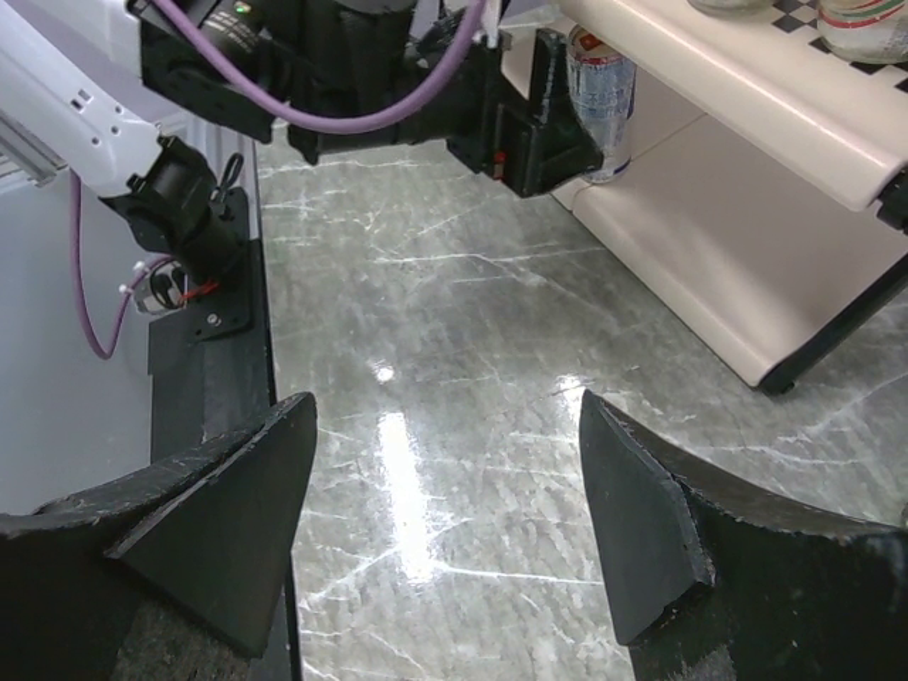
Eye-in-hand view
To center on the bottle at 861,31, the arm must translate right.
The side-to-side move that centers the gripper on the can at 600,71 is 10.6 centimetres right.
In the photo, the top tier is found to the right of the gripper.
The gripper's remaining advance to be level with the bottle at 861,31 is 19.4 centimetres.
Depth-wise, along the approach, the top tier lies in front of the fingers by 16.4 centimetres.
The can at 600,71 lies at roughly 42.0 centimetres from the camera.
